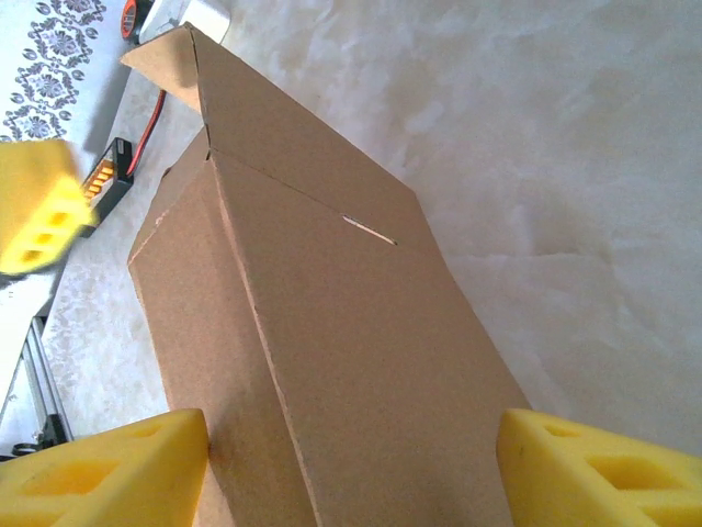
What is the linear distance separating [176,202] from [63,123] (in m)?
0.650

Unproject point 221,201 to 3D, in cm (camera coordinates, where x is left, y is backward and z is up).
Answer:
(3.0, -9.9, 1.5)

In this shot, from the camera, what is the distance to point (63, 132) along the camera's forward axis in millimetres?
618

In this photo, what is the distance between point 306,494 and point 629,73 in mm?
210

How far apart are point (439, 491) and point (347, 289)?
0.180 ft

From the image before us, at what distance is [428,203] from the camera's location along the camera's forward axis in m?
0.242

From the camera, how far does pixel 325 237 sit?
4.96 inches

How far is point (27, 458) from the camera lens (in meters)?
0.069

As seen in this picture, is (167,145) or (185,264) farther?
(167,145)

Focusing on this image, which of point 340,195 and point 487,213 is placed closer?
point 340,195

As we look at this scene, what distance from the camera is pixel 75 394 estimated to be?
54.4cm

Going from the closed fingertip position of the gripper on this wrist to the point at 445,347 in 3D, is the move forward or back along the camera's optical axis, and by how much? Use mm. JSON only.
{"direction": "forward", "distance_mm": 60}

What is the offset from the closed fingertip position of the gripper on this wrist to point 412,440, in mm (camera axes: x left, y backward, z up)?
(-14, -10, -6)

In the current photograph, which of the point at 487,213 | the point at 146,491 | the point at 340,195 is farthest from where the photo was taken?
the point at 487,213

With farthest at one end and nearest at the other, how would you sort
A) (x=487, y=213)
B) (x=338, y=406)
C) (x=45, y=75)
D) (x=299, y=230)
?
1. (x=45, y=75)
2. (x=487, y=213)
3. (x=299, y=230)
4. (x=338, y=406)

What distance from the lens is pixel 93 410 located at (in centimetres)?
49.8

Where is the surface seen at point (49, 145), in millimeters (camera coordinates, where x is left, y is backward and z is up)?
(121, -172, 49)

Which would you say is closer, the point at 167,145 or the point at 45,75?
the point at 167,145

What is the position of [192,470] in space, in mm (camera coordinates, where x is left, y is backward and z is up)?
(32, -85, -40)

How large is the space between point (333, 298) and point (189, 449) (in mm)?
48

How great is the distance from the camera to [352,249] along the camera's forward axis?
13.8 cm

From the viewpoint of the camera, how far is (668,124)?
17.3 centimetres

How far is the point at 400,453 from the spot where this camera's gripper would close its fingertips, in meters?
0.013

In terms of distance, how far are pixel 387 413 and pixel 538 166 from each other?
6.11 inches

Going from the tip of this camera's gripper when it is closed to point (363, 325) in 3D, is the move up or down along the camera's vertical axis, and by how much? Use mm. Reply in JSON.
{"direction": "up", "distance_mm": 20}

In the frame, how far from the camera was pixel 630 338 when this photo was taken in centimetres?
17.1

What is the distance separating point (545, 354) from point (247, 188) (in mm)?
151
